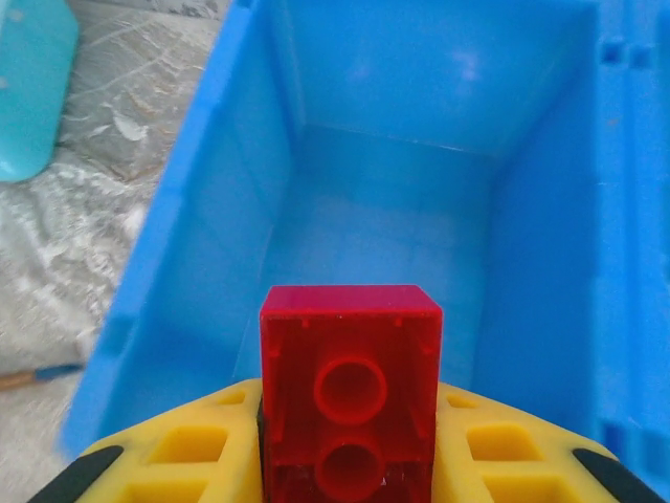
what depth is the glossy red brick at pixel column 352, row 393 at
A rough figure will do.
Close to 7 centimetres.
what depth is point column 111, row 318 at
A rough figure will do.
Close to 12 centimetres.
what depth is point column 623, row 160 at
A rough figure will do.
Close to 14 centimetres.
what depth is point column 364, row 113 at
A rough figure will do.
Close to 24 centimetres.
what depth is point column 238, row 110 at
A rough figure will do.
Close to 16 centimetres.
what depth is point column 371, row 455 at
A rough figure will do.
Close to 7 centimetres.
